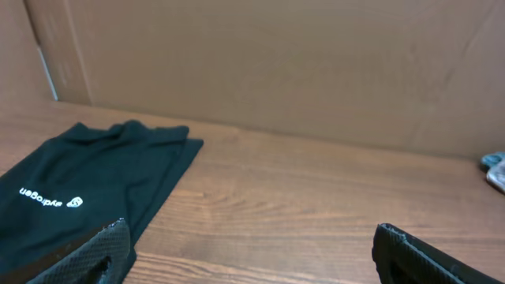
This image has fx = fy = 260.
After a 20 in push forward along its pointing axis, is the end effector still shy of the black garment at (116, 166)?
nope
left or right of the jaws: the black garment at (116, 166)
left
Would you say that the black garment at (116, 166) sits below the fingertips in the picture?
nope
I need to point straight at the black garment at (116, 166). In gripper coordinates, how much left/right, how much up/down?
9.2 in left and 6.2 in down
